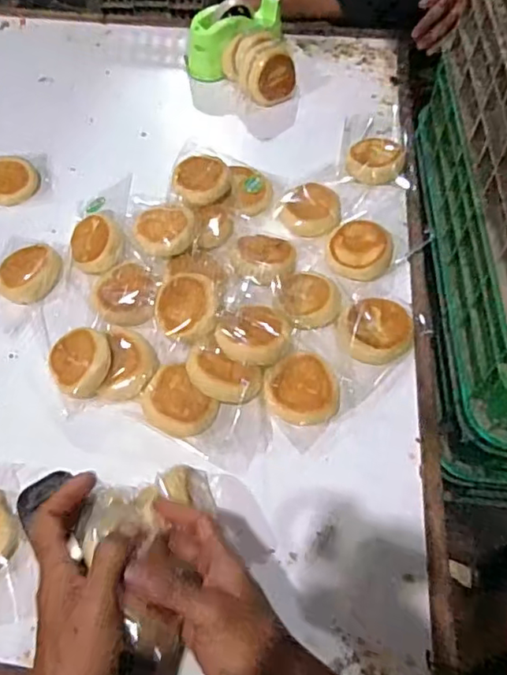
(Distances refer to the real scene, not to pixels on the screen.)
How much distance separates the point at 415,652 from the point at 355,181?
0.653 meters

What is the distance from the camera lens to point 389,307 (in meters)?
0.806

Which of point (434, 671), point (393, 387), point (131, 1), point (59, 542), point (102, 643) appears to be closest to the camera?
point (102, 643)

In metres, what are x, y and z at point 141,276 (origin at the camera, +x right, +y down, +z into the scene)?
(-0.166, -0.090, 0.810)

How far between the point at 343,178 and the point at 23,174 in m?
0.533

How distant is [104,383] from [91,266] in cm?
19.8

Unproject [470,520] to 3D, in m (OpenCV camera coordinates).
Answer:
(0.305, 0.259, 0.879)

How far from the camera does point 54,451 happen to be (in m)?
0.720

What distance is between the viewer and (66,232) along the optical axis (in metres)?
0.891

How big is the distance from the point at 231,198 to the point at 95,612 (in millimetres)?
673

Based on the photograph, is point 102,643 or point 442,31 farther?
point 442,31

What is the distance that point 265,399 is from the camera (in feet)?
2.443

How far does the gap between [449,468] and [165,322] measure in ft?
1.462

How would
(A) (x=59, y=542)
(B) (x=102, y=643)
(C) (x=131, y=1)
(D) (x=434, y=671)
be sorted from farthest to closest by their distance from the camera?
(C) (x=131, y=1) > (D) (x=434, y=671) > (A) (x=59, y=542) > (B) (x=102, y=643)

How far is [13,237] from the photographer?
869 mm

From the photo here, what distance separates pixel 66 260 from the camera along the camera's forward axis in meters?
0.838

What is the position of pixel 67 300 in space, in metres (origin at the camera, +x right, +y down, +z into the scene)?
(-0.280, -0.057, 0.818)

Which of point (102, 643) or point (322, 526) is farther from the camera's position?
point (322, 526)

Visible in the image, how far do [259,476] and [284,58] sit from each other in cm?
74.9

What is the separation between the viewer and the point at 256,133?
1.014 m

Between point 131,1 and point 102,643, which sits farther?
point 131,1

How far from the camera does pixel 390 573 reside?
26.33 inches

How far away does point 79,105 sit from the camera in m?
1.024
